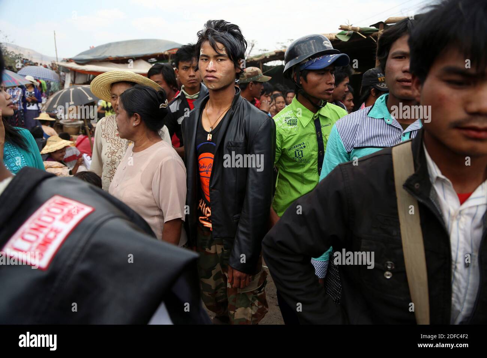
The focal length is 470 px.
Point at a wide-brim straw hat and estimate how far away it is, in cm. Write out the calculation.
Location: (115, 77)
Edges: (89, 86), (160, 85)
Apparent size = √((160 - 89)² + (86 - 85)²) = 71 px
Physical size ≈ 36.8 cm
Depth = focal length × physical size / apparent size = 470 × 36.8 / 71 = 243.6 cm
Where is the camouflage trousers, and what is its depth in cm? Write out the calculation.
Location: (222, 290)
Edges: (198, 228), (256, 323)
Apparent size = √((256 - 198)² + (323 - 228)²) = 111 px
Physical size ≈ 48.8 cm
Depth = focal length × physical size / apparent size = 470 × 48.8 / 111 = 206.6 cm
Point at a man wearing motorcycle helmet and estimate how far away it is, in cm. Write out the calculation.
Location: (305, 124)
Edges: (286, 321), (319, 34)
Apparent size = √((319 - 286)² + (321 - 34)²) = 289 px
Physical size ≈ 133.3 cm
Depth = focal length × physical size / apparent size = 470 × 133.3 / 289 = 216.8 cm
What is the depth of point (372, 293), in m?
1.27
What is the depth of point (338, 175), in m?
1.29
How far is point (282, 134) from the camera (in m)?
2.16
